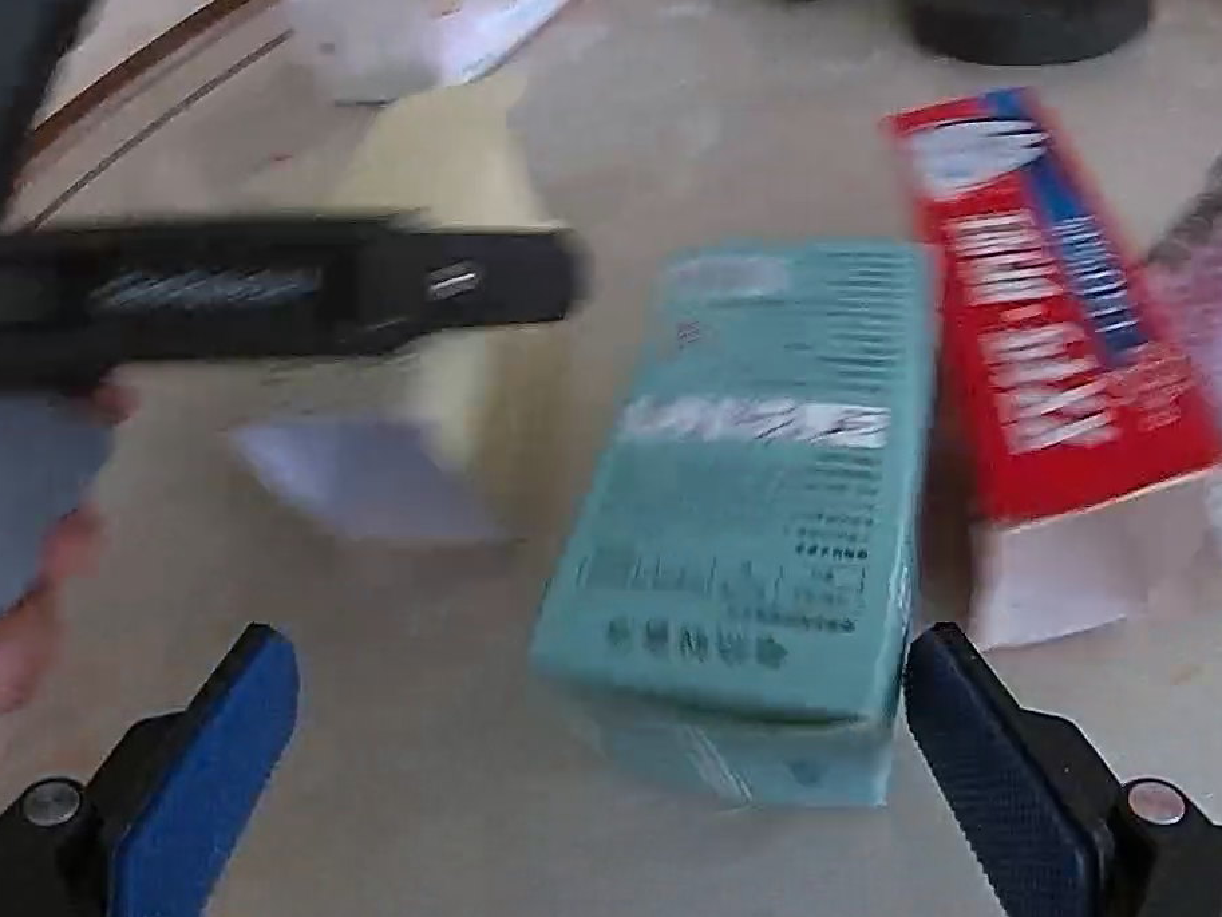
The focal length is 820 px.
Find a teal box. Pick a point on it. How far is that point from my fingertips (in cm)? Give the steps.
Where the fingertips would meet: pixel (614, 632), depth: about 12.9 cm
Teal box: pixel (722, 631), depth: about 10.0 cm
Ahead = object depth - fingertip depth = 10.0 - 12.9 = -2.9 cm
Right of the fingertips: about 1.3 cm
Down from the fingertips: about -0.8 cm
Total distance = sqrt(ahead^2 + right^2 + down^2) = sqrt((-2.9)^2 + 1.3^2 + (-0.8)^2) = 3.3 cm
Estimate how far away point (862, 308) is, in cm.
13.0
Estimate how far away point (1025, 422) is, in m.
0.111
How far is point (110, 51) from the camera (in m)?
2.221
